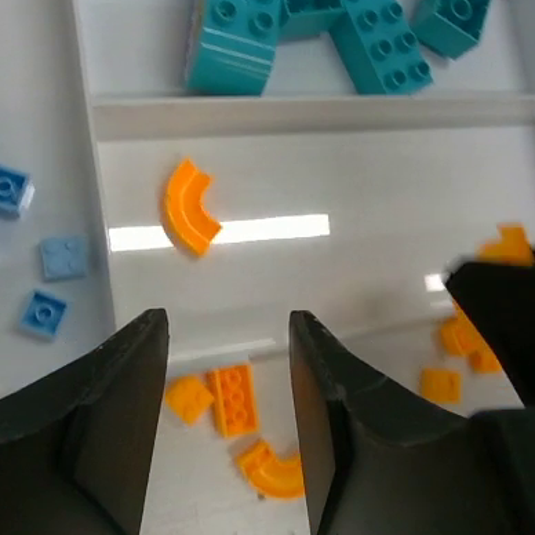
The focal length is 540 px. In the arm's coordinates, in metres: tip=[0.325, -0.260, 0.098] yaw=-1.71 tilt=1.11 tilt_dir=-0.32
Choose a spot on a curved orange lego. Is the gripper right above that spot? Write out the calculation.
Curved orange lego: at (190, 224)
Spot straight below the gripper: (177, 337)
Error right in the picture ~ 0.002 m
Error up in the picture ~ 0.048 m
Picture right, in the arm's axes = (cos(yaw), sin(yaw)) = (cos(-1.71), sin(-1.71)) = (-0.139, -0.990)
Picture up, in the arm's axes = (-sin(yaw), cos(yaw)) = (0.990, -0.139)
Move = error right * picture right + error up * picture up = 0.002 * (-0.139, -0.990) + 0.048 * (0.990, -0.139) = (0.047, -0.009) m
Target = tip + move = (0.325, -0.260) + (0.047, -0.009) = (0.372, -0.269) m
Length of the move = sqrt(0.047**2 + (-0.009)**2) = 0.048 m
Lined up (within 0.02 m)? 0.048 >= 0.02, so no
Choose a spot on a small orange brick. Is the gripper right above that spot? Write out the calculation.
Small orange brick: at (188, 396)
Spot straight below the gripper: (177, 337)
Error right in the picture ~ 0.003 m
Error up in the picture ~ -0.025 m
Picture right, in the arm's axes = (cos(yaw), sin(yaw)) = (cos(-1.71), sin(-1.71)) = (-0.139, -0.990)
Picture up, in the arm's axes = (-sin(yaw), cos(yaw)) = (0.990, -0.139)
Move = error right * picture right + error up * picture up = 0.003 * (-0.139, -0.990) + (-0.025) * (0.990, -0.139) = (-0.025, 0.001) m
Target = tip + move = (0.325, -0.260) + (-0.025, 0.001) = (0.300, -0.259) m
Length of the move = sqrt((-0.025)**2 + 0.001**2) = 0.025 m
Lined up (within 0.02 m)? 0.025 >= 0.02, so no
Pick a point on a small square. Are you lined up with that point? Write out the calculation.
Small square: at (43, 313)
Spot straight below the gripper: (177, 337)
Error right in the picture ~ -0.055 m
Error up in the picture ~ 0.008 m
Picture right, in the arm's axes = (cos(yaw), sin(yaw)) = (cos(-1.71), sin(-1.71)) = (-0.139, -0.990)
Picture up, in the arm's axes = (-sin(yaw), cos(yaw)) = (0.990, -0.139)
Move = error right * picture right + error up * picture up = -0.055 * (-0.139, -0.990) + 0.008 * (0.990, -0.139) = (0.016, 0.053) m
Target = tip + move = (0.325, -0.260) + (0.016, 0.053) = (0.341, -0.207) m
Length of the move = sqrt(0.016**2 + 0.053**2) = 0.055 m
Lined up (within 0.02 m)? 0.055 >= 0.02, so no
